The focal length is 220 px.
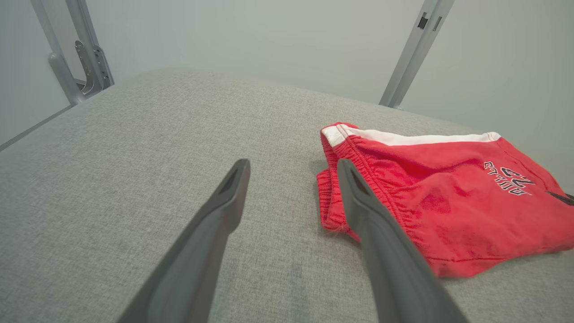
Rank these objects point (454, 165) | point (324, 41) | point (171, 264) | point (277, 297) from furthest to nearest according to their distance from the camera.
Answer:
1. point (324, 41)
2. point (454, 165)
3. point (277, 297)
4. point (171, 264)

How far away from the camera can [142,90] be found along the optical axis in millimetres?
286

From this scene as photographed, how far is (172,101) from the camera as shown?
274mm

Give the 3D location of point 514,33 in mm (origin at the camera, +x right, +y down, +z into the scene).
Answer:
(556, -306, 508)

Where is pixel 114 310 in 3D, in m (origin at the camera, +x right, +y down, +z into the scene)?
(-0.099, 0.087, 0.118)

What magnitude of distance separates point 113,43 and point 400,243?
34.57 inches

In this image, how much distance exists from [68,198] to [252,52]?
562 millimetres

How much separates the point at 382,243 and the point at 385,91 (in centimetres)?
65.5

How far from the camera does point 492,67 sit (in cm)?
56.1

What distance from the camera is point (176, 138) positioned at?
223mm

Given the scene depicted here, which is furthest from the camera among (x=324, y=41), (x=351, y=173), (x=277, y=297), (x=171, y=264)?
(x=324, y=41)

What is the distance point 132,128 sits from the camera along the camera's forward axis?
227 millimetres

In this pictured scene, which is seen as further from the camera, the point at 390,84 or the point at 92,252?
the point at 390,84

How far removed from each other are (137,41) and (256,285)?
766 mm

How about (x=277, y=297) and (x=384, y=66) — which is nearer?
(x=277, y=297)

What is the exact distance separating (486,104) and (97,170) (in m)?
0.88

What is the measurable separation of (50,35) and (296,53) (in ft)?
2.10

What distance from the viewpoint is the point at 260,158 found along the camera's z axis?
0.22 metres

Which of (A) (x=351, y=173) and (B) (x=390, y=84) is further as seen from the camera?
(B) (x=390, y=84)

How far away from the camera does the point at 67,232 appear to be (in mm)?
142

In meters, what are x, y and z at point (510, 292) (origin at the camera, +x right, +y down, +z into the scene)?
(0.168, 0.103, 0.157)

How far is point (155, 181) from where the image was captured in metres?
0.18

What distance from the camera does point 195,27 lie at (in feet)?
1.92
